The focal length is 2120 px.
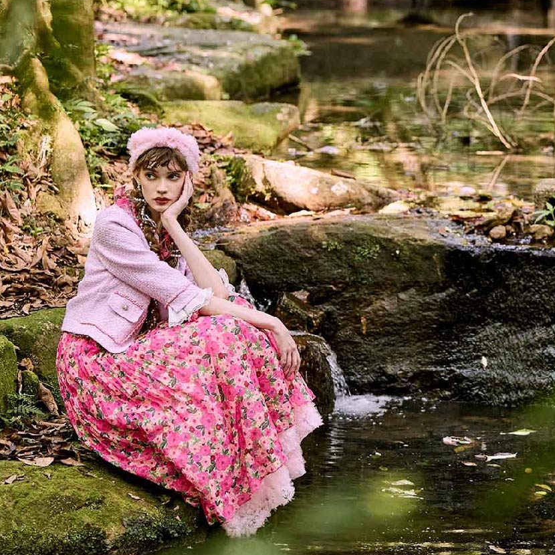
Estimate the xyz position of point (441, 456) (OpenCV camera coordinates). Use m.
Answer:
(0.76, 0.83, 9.90)

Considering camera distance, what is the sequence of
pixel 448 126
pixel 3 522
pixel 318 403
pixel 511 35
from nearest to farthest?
pixel 3 522 → pixel 318 403 → pixel 448 126 → pixel 511 35

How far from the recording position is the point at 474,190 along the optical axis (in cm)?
1429

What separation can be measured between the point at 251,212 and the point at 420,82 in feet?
17.0

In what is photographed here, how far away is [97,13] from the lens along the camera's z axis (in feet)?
70.0

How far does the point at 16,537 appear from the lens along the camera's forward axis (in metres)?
7.47

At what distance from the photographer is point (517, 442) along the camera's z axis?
10.2 meters

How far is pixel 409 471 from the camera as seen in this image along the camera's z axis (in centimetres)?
950

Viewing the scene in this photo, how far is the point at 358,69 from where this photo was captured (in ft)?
82.0

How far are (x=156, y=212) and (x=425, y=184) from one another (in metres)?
6.40

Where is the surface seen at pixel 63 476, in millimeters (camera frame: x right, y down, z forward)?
(-814, 758, 8099)

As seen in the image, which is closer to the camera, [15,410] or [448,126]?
[15,410]

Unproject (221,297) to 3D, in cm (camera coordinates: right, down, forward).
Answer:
(-22, 8, 855)

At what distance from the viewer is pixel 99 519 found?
25.5 ft

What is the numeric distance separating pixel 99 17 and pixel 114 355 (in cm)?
1471

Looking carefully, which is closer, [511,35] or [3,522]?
[3,522]

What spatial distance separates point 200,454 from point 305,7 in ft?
100

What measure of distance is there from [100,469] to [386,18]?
91.4 feet

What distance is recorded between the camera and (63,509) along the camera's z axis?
25.4ft

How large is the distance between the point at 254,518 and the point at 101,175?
5.07 metres

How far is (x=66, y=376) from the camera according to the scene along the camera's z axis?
8.23 meters

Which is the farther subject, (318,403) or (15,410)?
(318,403)

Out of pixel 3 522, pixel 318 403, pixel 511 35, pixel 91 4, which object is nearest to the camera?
pixel 91 4
